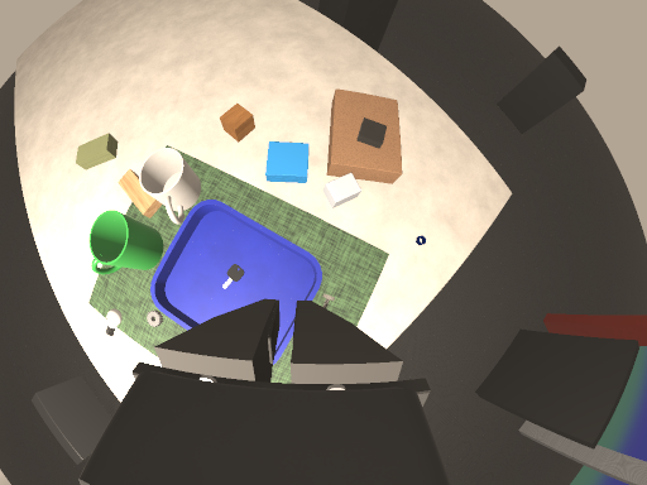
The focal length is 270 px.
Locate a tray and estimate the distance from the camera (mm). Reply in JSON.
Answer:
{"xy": [211, 259], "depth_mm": 410}

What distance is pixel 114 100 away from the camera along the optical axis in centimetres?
43.4

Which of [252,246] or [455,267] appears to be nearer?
[252,246]

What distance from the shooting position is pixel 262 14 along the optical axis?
520 mm

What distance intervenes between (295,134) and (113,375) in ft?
1.917

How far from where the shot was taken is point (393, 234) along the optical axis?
18.14 inches

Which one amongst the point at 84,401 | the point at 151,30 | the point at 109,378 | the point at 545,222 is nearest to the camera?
the point at 109,378

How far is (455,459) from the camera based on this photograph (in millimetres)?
1250

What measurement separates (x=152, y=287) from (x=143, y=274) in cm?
6.4

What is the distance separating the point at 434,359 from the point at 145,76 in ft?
5.752

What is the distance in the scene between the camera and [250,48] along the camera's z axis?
0.494m

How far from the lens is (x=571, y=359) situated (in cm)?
88.6

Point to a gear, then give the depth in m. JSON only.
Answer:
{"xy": [156, 320], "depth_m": 0.371}

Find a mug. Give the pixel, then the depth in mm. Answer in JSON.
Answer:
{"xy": [164, 176], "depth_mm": 404}

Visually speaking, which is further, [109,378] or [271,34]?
[271,34]

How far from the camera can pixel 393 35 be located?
1.725 metres

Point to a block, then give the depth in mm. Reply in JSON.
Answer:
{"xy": [341, 190], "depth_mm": 423}

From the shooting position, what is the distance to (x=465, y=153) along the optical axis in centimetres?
51.5

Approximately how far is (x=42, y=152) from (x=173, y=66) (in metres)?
0.429

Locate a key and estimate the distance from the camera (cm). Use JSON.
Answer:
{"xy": [234, 274], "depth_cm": 40.8}

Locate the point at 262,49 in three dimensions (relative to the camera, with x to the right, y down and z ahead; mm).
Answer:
(-142, -447, 496)

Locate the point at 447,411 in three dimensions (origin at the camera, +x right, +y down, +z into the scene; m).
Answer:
(0.774, 1.048, 1.304)
